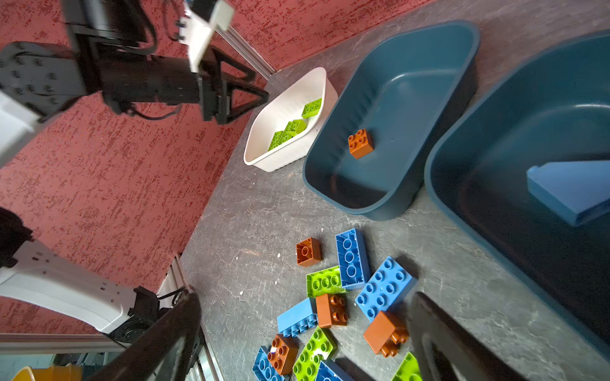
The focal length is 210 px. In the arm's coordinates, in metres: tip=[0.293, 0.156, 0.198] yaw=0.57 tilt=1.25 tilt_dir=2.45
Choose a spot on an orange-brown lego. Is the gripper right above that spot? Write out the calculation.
Orange-brown lego: pixel (386, 332)
Spot straight below the gripper: (429, 335)
Offset right in the picture ≈ -0.029 m
Offset up in the picture ≈ 0.002 m
Picture right, in the arm's axes = (cos(yaw), sin(yaw)) = (cos(0.57), sin(0.57)) = (0.842, 0.540)
Picture up, in the arm's axes = (-sin(yaw), cos(yaw)) = (-0.540, 0.842)
Move = offset right × picture right + offset up × picture up = -0.029 × (0.842, 0.540) + 0.002 × (-0.540, 0.842) = (-0.025, -0.014) m
New position = tip + move = (0.293, 0.156) + (-0.025, -0.014) = (0.268, 0.142) m
Length of the move = √((-0.025)² + (-0.014)²) = 0.029 m
Lined up (within 0.02 m)? 0.029 ≥ 0.02, so no
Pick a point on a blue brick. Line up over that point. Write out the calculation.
Blue brick: pixel (390, 283)
Spot straight below the gripper: (429, 335)
Offset right in the picture ≈ -0.017 m
Offset up in the picture ≈ 0.043 m
Picture right, in the arm's axes = (cos(yaw), sin(yaw)) = (cos(0.57), sin(0.57)) = (0.842, 0.540)
Picture up, in the arm's axes = (-sin(yaw), cos(yaw)) = (-0.540, 0.842)
Move = offset right × picture right + offset up × picture up = -0.017 × (0.842, 0.540) + 0.043 × (-0.540, 0.842) = (-0.038, 0.027) m
New position = tip + move = (0.293, 0.156) + (-0.038, 0.027) = (0.255, 0.183) m
Length of the move = √((-0.038)² + 0.027²) = 0.047 m
Lined up already (within 0.02 m)? 0.047 ≥ 0.02, so no
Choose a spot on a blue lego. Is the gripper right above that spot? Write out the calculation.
Blue lego: pixel (350, 241)
Spot straight below the gripper: (429, 335)
Offset right in the picture ≈ -0.056 m
Offset up in the picture ≈ 0.099 m
Picture right, in the arm's axes = (cos(yaw), sin(yaw)) = (cos(0.57), sin(0.57)) = (0.842, 0.540)
Picture up, in the arm's axes = (-sin(yaw), cos(yaw)) = (-0.540, 0.842)
Move = offset right × picture right + offset up × picture up = -0.056 × (0.842, 0.540) + 0.099 × (-0.540, 0.842) = (-0.101, 0.053) m
New position = tip + move = (0.293, 0.156) + (-0.101, 0.053) = (0.192, 0.209) m
Length of the move = √((-0.101)² + 0.053²) = 0.114 m
Lined up (within 0.02 m)? 0.114 ≥ 0.02, so no
